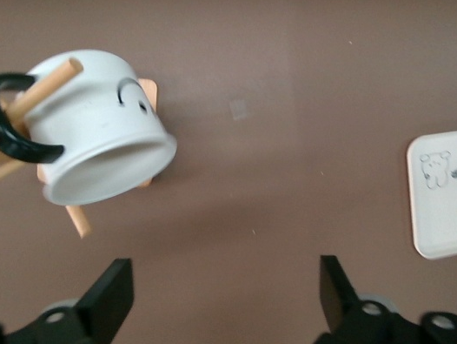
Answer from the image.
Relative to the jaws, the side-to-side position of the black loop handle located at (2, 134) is 12 cm left.
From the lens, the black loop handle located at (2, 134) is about 18 cm away.
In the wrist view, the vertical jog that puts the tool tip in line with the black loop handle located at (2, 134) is 6 cm up.
